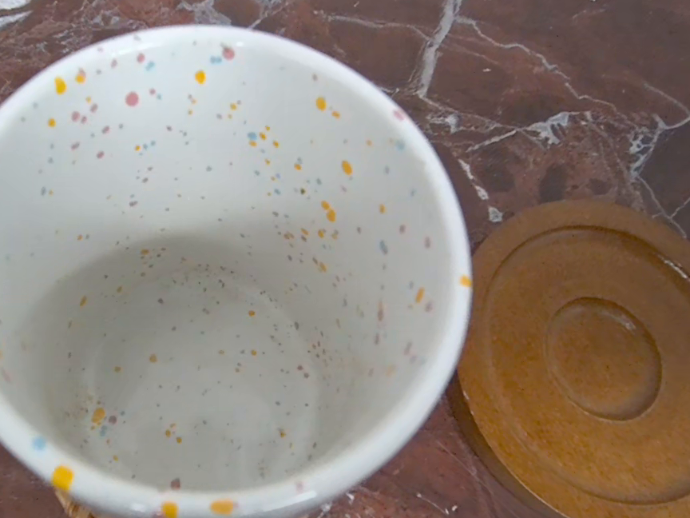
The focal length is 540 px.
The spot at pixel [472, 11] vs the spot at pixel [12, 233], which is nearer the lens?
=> The spot at pixel [12, 233]
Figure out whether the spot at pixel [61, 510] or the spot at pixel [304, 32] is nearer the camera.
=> The spot at pixel [61, 510]
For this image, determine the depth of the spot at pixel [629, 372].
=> Roughly 0.218 meters
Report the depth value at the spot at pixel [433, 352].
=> Roughly 0.090 meters
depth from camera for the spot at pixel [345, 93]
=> Roughly 0.111 meters
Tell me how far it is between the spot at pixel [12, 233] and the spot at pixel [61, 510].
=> Roughly 0.105 meters
